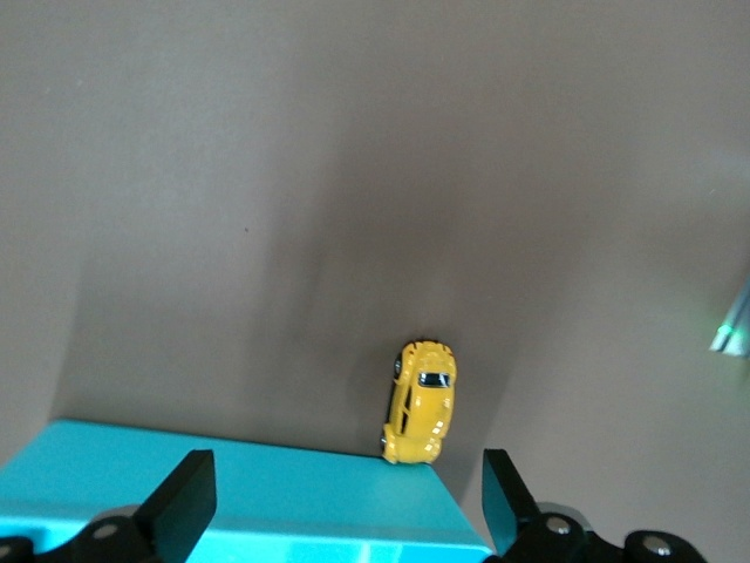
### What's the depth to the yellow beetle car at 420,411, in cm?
35.5 cm

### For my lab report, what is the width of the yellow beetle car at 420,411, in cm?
4.9 cm

